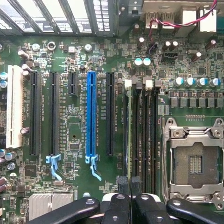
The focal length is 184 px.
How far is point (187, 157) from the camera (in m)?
0.20
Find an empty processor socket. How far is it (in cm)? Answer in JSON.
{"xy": [197, 161], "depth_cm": 20.5}
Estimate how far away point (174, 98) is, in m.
0.20
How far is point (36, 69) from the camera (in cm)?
20.6
